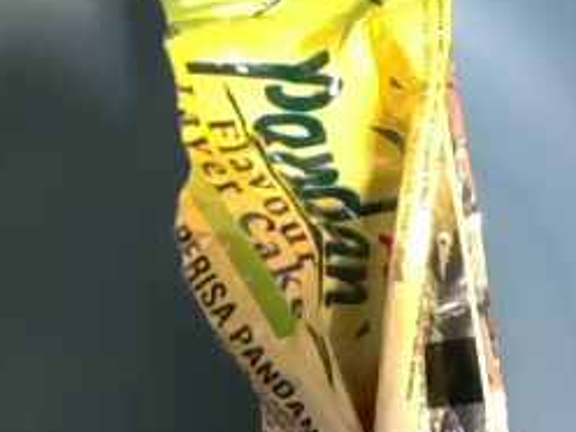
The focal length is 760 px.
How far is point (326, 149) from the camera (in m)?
0.10
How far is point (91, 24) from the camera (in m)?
0.13
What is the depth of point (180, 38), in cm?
10.6
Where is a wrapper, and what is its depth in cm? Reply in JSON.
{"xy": [326, 221], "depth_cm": 10.3}
